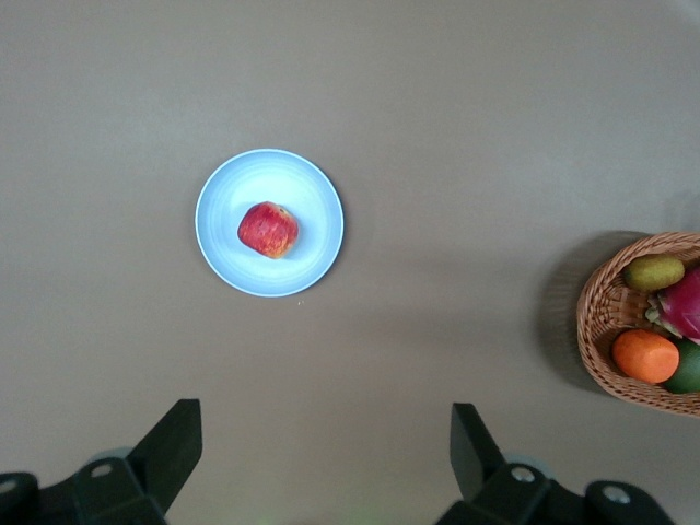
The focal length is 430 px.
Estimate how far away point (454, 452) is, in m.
0.144
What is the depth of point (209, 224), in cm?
57.9
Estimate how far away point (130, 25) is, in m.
0.547
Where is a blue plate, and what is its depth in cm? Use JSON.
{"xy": [224, 257], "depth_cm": 58.9}
